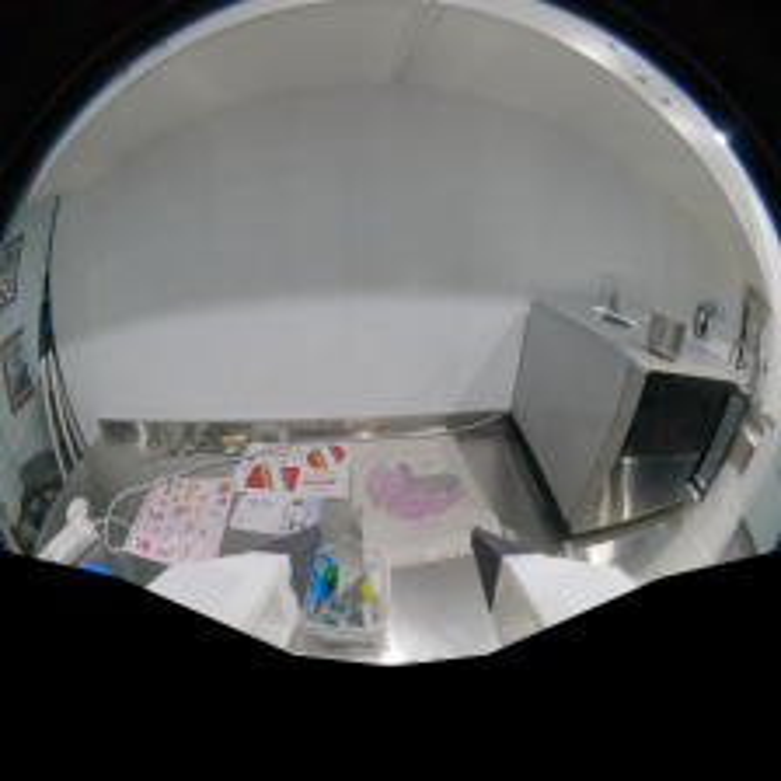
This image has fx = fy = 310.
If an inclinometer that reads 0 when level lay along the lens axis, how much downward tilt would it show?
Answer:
26°.
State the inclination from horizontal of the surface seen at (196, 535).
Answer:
1°.
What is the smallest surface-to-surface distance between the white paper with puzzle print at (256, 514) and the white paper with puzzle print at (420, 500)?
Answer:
0.056 metres.
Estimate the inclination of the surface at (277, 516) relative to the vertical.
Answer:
89°.
